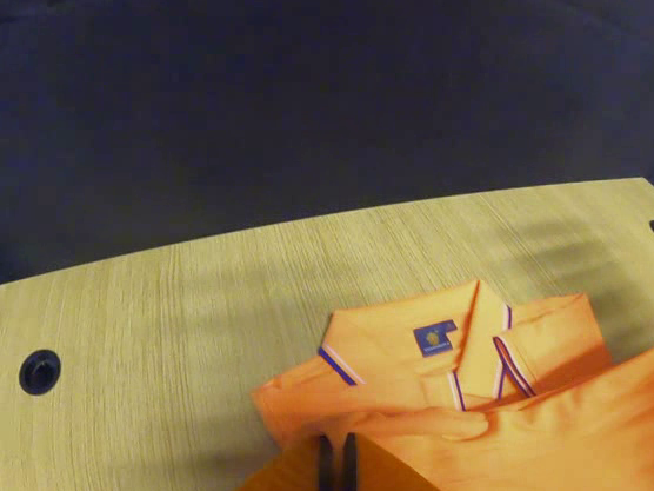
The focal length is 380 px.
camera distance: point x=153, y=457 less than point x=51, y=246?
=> Yes.
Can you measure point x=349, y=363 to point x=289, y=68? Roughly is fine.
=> About 27 centimetres.
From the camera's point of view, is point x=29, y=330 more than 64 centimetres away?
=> No.
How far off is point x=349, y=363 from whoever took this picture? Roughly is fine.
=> About 28 centimetres.
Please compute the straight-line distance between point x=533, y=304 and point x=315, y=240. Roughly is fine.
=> About 23 centimetres.
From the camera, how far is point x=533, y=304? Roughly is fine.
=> About 31 centimetres.
